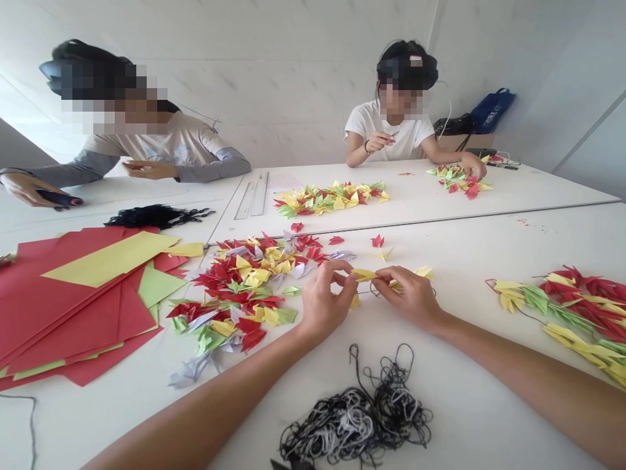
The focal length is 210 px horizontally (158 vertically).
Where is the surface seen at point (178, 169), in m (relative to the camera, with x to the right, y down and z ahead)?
(-0.420, -0.279, 0.778)

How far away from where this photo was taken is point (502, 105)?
4.043 ft

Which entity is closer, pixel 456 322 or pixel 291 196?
pixel 456 322

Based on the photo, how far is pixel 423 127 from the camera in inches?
33.44

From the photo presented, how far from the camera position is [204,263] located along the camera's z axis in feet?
1.628

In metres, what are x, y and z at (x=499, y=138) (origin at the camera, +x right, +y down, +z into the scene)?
(1.525, -1.060, 1.414)

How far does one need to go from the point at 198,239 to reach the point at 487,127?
218.5cm

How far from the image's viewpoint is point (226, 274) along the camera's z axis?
1.404 ft

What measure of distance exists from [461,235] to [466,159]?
47.1 cm

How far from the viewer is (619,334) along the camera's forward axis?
0.210 meters

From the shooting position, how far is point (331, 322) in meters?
0.271

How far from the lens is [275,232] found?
1.709ft

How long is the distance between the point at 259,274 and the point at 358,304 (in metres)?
0.182

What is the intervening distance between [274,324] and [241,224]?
361mm

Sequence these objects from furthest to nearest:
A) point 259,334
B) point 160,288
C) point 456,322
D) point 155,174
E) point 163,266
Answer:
point 155,174 > point 163,266 > point 160,288 > point 259,334 > point 456,322

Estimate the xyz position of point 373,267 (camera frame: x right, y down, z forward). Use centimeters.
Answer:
(12.5, 8.8, 40.2)

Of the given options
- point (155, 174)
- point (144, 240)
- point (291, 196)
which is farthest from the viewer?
point (155, 174)

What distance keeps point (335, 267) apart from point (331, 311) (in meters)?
0.077

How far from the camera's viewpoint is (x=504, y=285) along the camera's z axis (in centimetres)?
31.5

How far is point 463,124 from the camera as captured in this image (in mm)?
1462

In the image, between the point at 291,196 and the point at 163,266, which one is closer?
the point at 163,266

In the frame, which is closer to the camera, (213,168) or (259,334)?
(259,334)

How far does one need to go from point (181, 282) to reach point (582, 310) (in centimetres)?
70.8
